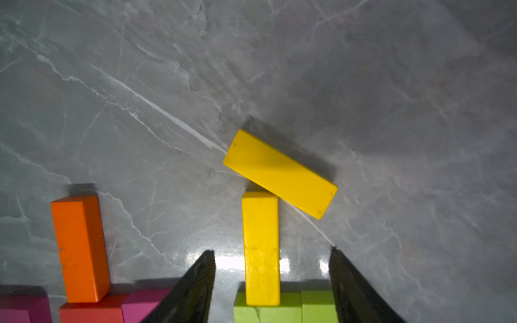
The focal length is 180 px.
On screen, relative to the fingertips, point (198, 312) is lower.
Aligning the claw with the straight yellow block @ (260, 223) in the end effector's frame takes 4mm left and 24mm down.
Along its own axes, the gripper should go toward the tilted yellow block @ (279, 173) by 11mm right and 12mm up.
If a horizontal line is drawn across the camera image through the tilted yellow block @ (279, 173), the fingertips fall below it.
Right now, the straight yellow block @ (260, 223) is 55mm from the gripper tips.
